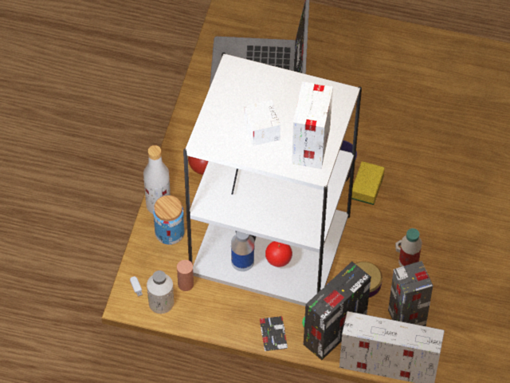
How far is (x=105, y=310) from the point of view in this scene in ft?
14.04

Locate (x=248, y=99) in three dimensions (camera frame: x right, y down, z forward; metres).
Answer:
(-0.015, -0.199, 3.964)

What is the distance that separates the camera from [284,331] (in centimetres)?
425.1

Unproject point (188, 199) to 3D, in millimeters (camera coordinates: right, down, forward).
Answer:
(-147, 18, 4047)

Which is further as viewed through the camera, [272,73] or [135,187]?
[135,187]

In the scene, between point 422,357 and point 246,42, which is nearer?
point 422,357

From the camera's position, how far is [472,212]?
4431 mm

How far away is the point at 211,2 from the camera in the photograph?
477.8 cm

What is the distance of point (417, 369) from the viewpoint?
412.4 centimetres

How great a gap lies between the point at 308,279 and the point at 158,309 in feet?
1.18

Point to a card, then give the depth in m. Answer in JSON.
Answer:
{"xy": [273, 333], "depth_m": 4.247}

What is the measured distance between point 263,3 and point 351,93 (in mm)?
870

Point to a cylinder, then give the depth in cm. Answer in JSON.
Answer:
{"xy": [185, 275], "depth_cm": 424.7}

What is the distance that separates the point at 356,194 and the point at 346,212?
2.09 inches

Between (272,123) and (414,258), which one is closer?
(272,123)

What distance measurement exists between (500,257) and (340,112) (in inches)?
26.14

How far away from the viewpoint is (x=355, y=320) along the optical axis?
4083 mm

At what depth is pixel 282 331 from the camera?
425.1 centimetres

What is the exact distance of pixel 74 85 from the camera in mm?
5587
